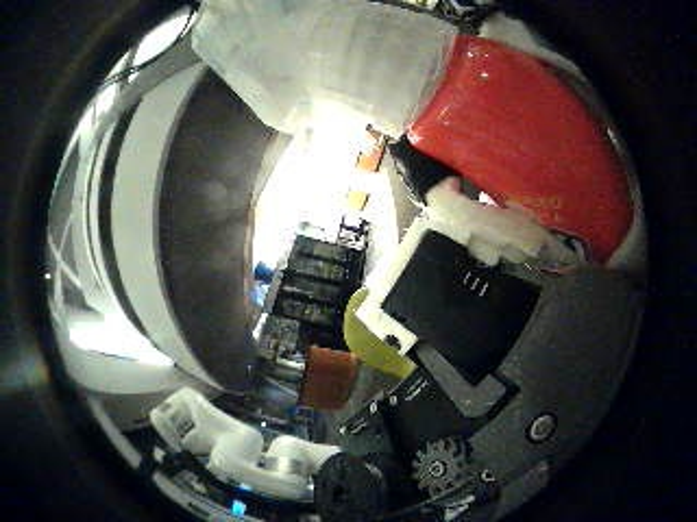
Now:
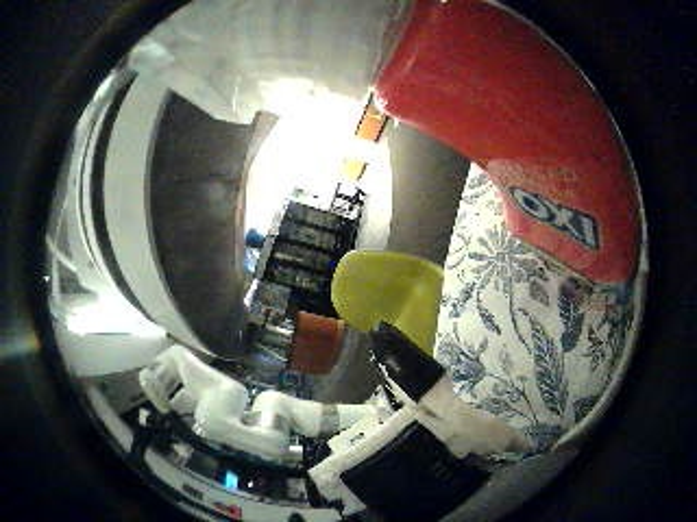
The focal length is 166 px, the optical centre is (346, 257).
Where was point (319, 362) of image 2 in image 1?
[332, 396]
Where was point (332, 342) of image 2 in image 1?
[346, 376]
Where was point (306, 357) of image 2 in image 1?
[318, 392]
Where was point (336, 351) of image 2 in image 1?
[350, 385]
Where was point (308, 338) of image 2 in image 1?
[320, 372]
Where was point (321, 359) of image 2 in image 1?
[334, 394]
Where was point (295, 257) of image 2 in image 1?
[303, 290]
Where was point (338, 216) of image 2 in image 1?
[345, 247]
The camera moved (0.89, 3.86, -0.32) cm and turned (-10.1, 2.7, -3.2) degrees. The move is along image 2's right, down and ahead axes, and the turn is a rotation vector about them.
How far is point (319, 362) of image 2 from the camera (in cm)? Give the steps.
In image 1: (332, 396)
Lens distortion: too large to triangulate
Estimated depth ≈ 261.9 cm
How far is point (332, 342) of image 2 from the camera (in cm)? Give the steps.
In image 1: (346, 376)
Lens distortion: too large to triangulate
Estimated depth ≈ 260.9 cm
